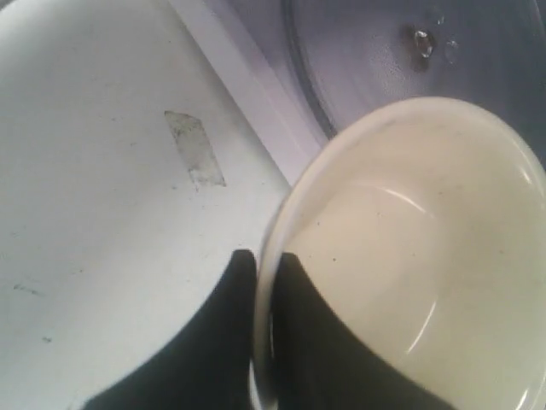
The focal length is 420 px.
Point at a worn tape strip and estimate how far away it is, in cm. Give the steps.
Position in the image: (197, 149)
Edges: (181, 113), (209, 184)
Size in the image = √((209 - 181)² + (184 - 113)²) = 76 px
Physical size ≈ 4.7 cm
Distance = focal length · physical size / size in the image = 420 · 4.7 / 76 = 26.0 cm
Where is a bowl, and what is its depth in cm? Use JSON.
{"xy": [426, 257], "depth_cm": 17.2}
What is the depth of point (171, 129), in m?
0.25
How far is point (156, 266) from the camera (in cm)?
23.2
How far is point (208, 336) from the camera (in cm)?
7.9
